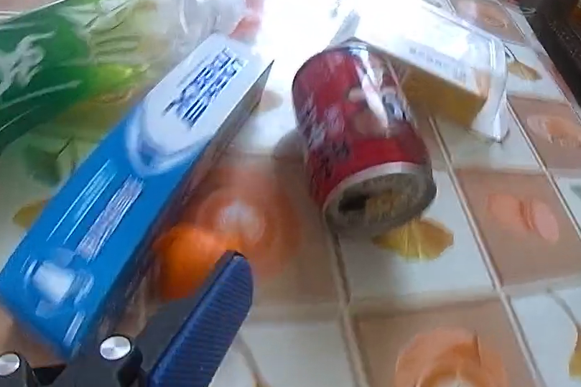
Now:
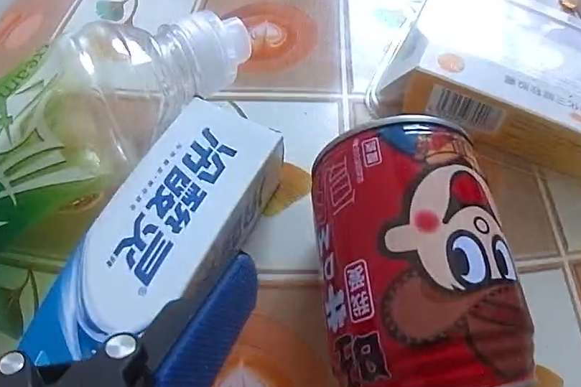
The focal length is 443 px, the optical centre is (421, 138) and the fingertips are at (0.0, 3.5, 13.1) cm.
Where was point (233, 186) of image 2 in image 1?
[244, 81]
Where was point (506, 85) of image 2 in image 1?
[410, 53]
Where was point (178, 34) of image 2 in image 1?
out of view
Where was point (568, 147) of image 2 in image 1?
[450, 98]
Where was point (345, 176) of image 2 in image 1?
[321, 70]
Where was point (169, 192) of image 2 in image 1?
[203, 78]
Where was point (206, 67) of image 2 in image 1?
[223, 15]
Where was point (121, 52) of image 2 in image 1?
out of view
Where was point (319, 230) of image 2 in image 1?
[300, 106]
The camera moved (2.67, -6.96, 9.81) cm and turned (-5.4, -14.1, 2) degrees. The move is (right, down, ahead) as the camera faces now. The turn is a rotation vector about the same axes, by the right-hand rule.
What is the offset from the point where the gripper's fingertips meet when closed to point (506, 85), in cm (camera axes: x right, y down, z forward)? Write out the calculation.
In image 1: (410, 53)
Lens distortion: small
Without the rotation = (410, 53) rotated by (5.4, 14.1, -2) degrees = (518, 4)
Disparity in y = 4 - 85 = -81 px
Pixels from centre = 4 - 138 = -134 px
Depth = (focal length · move down - pixels from centre · move ahead) / disparity = (443 · (-6.96) - (-134) · 9.81) / (-81) = (-3083.28 - (-1314.54)) / (-81) = -1768.74 / (-81) = 21.8 cm
Right of the camera = (x - centre x) · depth / focal length = (506 - 421) · 21.8 / 443 = 4.2 cm
Down from the camera = (y - centre y) · depth / focal length = (85 - 138) · 21.8 / 443 = -2.6 cm
Offset = (right, down, depth) - fingertips = (4.2, -2.6, 21.8) - (0.0, 3.5, 13.1) = (4.2, -6.1, 8.7) cm
Between the fingers? no
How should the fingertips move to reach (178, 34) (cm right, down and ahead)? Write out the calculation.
In image 1: out of view, so can't triangulate
Depth by eye ≈ 16.5 cm
Right of the camera ≈ -10.4 cm
Down from the camera ≈ -4.5 cm
Offset = (right, down, depth) - fingertips = (-10.4, -4.5, 16.5) - (0.0, 3.5, 13.1) = (-10.4, -8.0, 3.4) cm
Between the fingers? no
